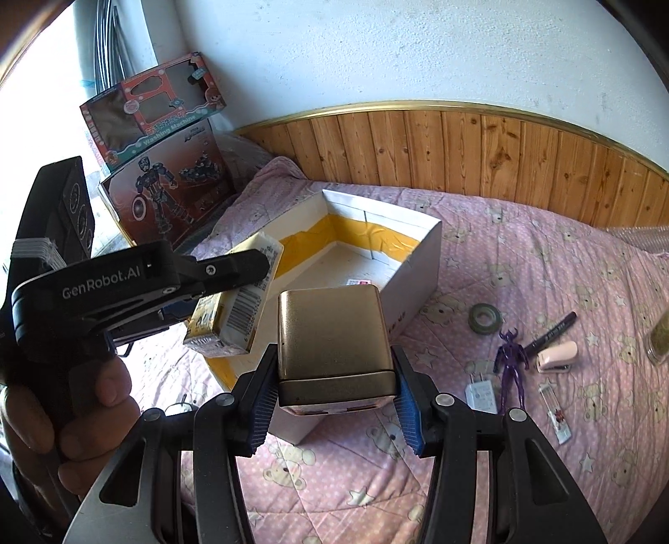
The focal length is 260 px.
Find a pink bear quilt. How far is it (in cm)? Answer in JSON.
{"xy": [523, 259], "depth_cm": 36.7}
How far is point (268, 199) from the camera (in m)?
0.717
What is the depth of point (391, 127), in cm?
52.6
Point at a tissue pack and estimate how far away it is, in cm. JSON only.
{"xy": [233, 309], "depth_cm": 12.9}
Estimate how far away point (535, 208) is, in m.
0.442
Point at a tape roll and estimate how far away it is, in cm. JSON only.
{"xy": [485, 317], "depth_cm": 31.0}
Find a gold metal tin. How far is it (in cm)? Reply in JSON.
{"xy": [332, 339], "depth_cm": 10.0}
